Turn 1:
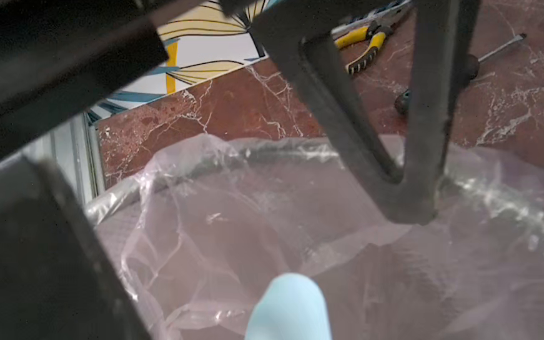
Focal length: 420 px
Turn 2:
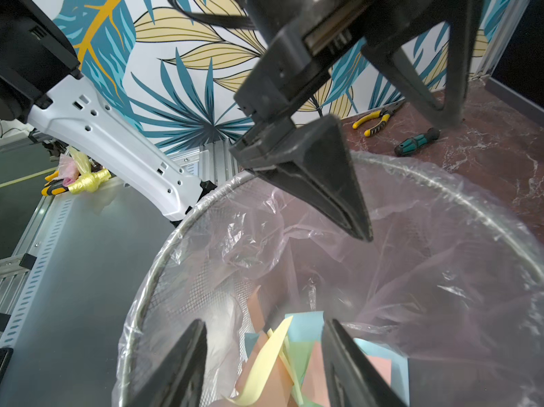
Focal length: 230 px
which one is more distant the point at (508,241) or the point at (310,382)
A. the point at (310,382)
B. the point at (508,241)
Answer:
A.
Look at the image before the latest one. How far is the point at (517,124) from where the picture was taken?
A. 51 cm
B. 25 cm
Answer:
A.
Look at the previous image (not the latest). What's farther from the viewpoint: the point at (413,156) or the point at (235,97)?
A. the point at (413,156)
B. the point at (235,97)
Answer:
B.
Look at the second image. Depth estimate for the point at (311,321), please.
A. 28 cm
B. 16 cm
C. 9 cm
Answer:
A.
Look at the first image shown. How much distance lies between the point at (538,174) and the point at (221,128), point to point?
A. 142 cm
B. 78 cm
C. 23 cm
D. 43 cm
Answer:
D.
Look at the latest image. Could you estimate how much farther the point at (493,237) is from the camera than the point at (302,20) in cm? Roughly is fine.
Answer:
6 cm
